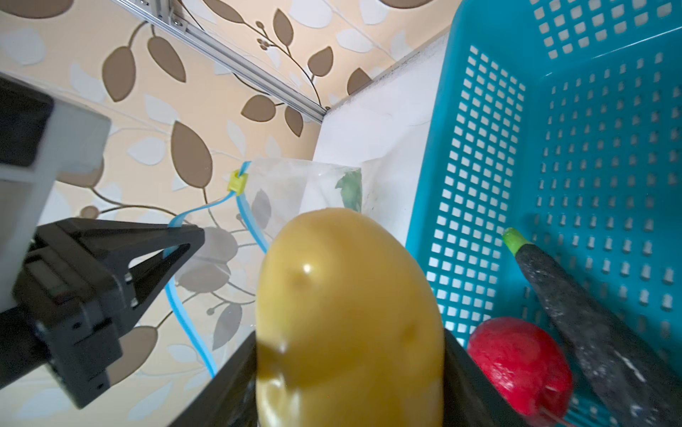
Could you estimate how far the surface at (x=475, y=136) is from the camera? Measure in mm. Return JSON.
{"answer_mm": 211}
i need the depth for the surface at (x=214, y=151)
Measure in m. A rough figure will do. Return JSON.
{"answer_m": 0.61}
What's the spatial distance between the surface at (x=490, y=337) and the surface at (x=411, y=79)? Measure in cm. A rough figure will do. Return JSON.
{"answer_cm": 39}
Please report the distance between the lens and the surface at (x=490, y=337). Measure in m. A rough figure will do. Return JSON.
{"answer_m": 0.17}
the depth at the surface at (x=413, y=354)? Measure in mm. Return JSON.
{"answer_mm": 69}
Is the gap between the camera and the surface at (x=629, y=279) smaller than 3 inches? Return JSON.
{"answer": false}
